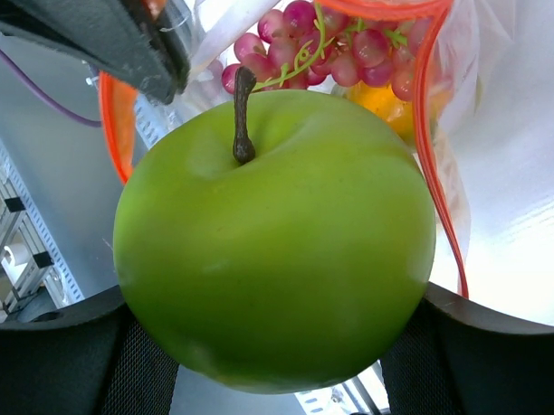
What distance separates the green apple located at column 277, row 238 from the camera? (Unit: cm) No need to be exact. Around 7 centimeters
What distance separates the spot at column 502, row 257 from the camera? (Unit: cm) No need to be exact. Around 27 centimeters
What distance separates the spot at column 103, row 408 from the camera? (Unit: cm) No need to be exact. Around 8 centimeters
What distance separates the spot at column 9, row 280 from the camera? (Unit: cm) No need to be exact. Around 74 centimeters
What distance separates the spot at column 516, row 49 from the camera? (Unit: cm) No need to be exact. Around 24 centimeters
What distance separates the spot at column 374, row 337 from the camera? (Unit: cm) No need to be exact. Around 8 centimeters
